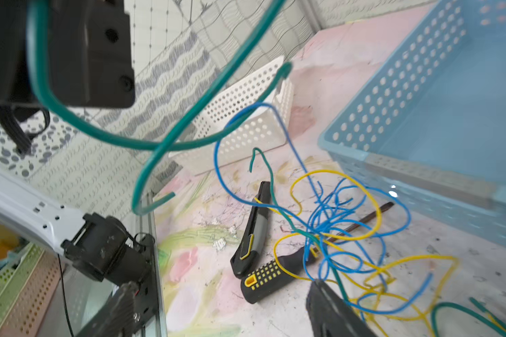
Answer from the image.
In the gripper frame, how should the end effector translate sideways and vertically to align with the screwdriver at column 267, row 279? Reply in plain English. Move 5 centimeters to the right and 13 centimeters down.
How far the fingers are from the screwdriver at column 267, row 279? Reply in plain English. Distance is 18 centimeters.
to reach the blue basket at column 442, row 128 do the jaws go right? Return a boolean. True
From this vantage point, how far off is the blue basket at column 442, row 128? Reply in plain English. 26 centimeters.
